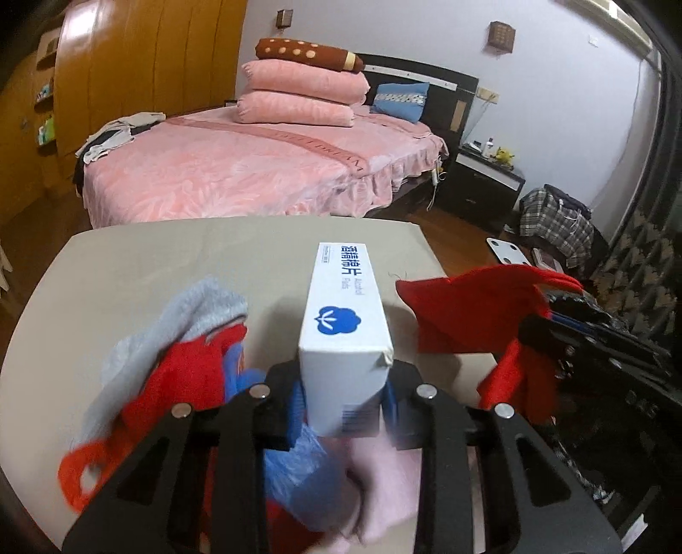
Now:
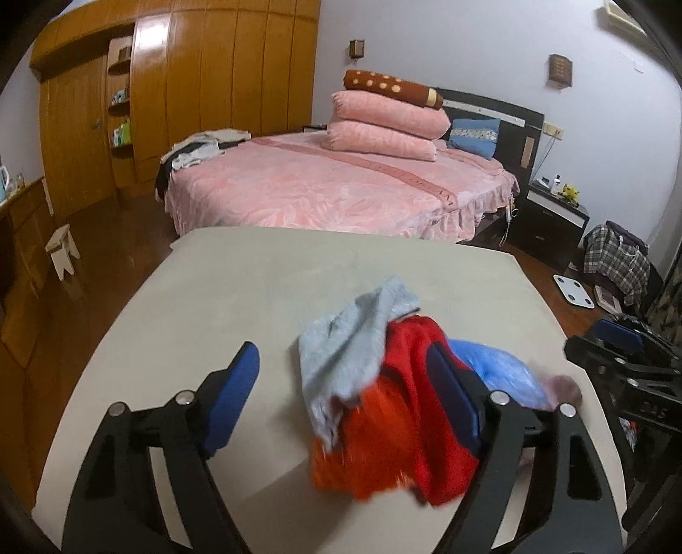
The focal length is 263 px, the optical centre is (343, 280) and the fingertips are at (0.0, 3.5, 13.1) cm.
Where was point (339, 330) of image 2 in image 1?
[130, 356]
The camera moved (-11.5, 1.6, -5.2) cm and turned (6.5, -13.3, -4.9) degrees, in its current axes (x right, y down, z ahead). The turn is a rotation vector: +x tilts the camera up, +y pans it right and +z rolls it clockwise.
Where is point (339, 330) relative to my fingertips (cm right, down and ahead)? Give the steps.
In image 1: (130, 356)
Lens distortion: too large to triangulate
Estimated depth ≈ 20.0 cm
Right of the camera = (x - centre x) × depth / focal length = (339 - 343) × 20.0 / 263 = -0.3 cm
Down from the camera = (y - centre y) × depth / focal length = (330 - 280) × 20.0 / 263 = 3.8 cm
Offset = (right, down, depth) - fingertips = (-0.3, 3.8, 20.0) - (0.0, 3.5, 13.1) = (-0.3, 0.3, 6.9) cm
Is that point where the fingertips would close? no
